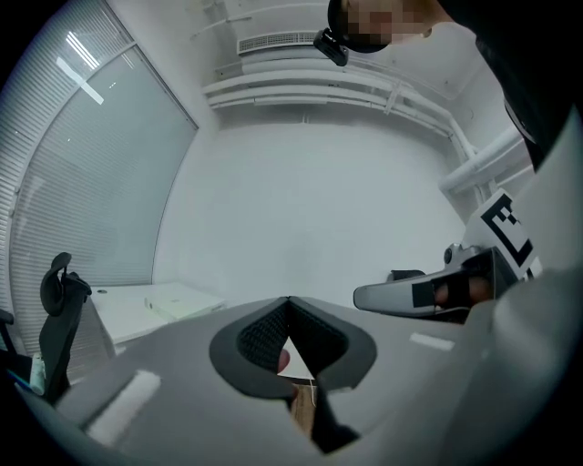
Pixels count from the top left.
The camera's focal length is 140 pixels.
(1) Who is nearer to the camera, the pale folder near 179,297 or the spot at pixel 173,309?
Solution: the spot at pixel 173,309
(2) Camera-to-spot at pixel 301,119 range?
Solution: 133.0 centimeters
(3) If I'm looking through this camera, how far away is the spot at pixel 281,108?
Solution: 140.0 centimeters
